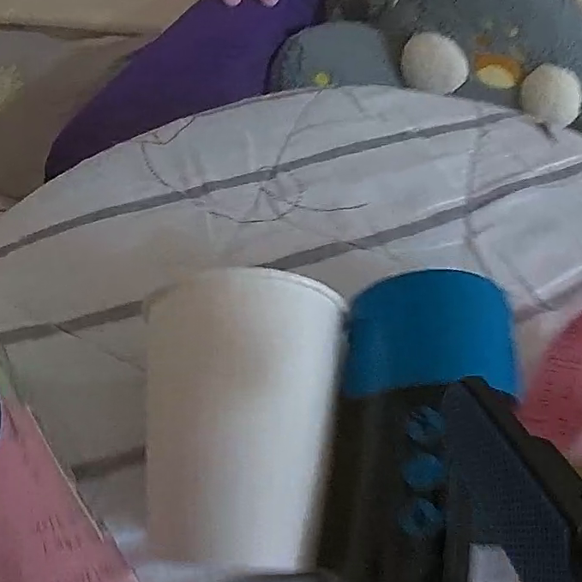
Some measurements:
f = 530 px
In this image, is the white paper cup seen at (x=243, y=349) narrower than 3 centimeters?

No

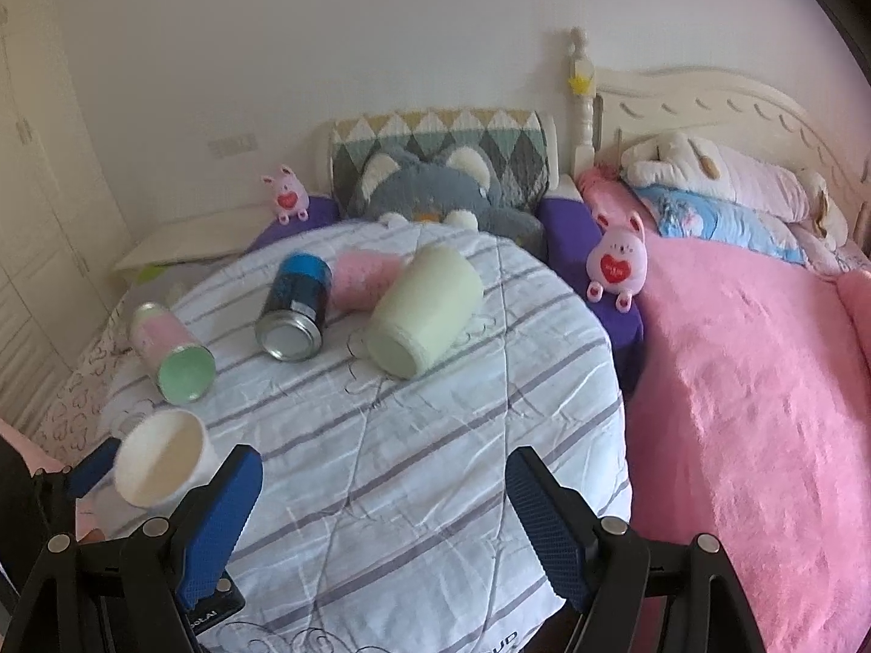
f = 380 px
In this image, is the blue-and-black can narrower than 9.2 centimeters?

Yes

